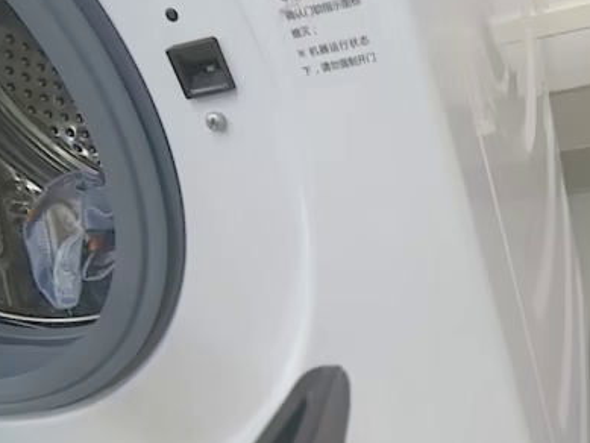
> Which of the surface at (197, 270) or the surface at (489, 216) is the shorter distance from the camera?
the surface at (489, 216)
> is the camera less than 5.5 inches away from the surface at (255, 202)
(Y/N)
N
> Find the distance between the surface at (237, 111) and the camera. Use inches. A rough figure will do. Don't use digits.
twelve inches
> From the camera, how far is the surface at (504, 421)? Use inches. A rough figure will do. Don't use digits.
thirteen inches
